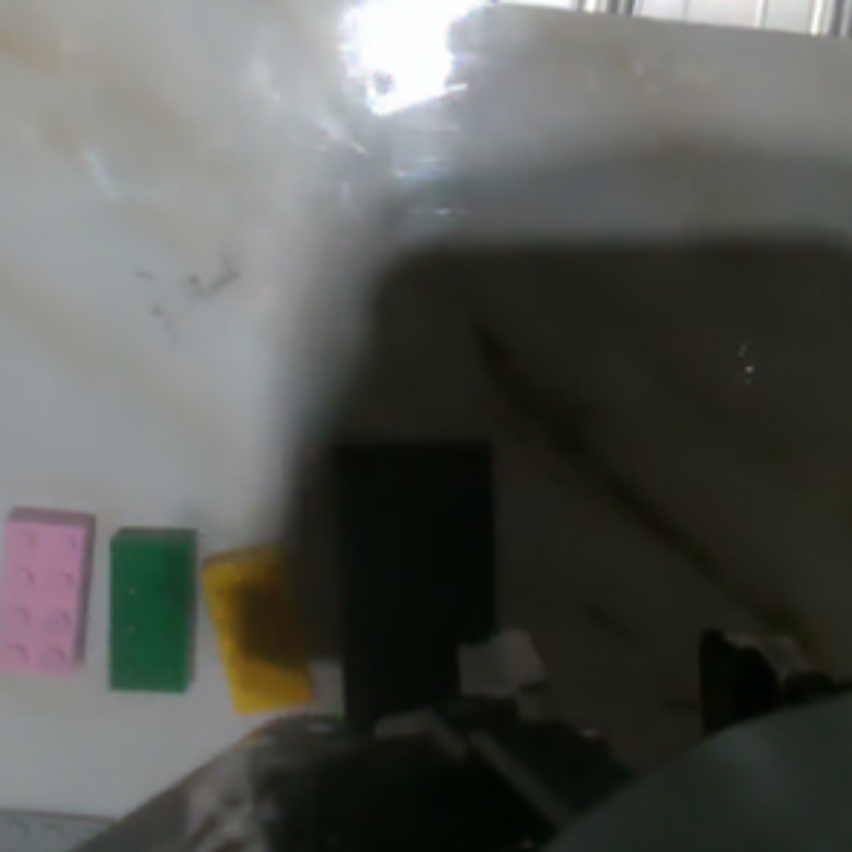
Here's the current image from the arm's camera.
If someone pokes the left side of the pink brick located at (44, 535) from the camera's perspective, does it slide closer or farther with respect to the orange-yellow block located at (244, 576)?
closer
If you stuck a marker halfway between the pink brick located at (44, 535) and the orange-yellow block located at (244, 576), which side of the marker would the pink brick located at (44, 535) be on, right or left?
left
